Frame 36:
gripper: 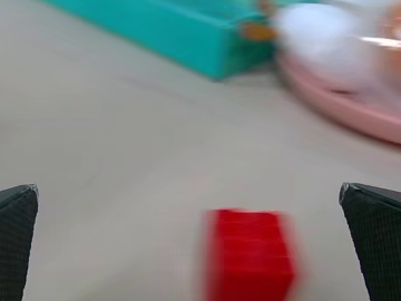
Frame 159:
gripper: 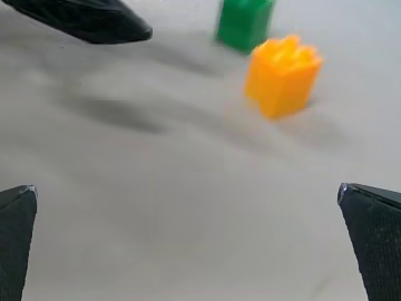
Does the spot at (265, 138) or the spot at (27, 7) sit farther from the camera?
The spot at (265, 138).

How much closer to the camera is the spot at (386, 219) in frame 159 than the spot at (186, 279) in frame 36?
8.5 centimeters.

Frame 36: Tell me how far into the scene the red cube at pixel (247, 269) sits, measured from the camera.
13.9 centimeters.

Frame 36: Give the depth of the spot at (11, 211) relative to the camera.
7.9 centimeters.

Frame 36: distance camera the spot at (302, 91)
31.8 centimeters.

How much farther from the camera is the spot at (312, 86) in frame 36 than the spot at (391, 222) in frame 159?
22.4 centimeters.

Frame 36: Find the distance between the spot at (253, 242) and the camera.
14.8 centimeters.

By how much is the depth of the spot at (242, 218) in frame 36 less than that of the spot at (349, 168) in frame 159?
9.2 centimeters.

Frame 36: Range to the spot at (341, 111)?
29.7 centimeters.

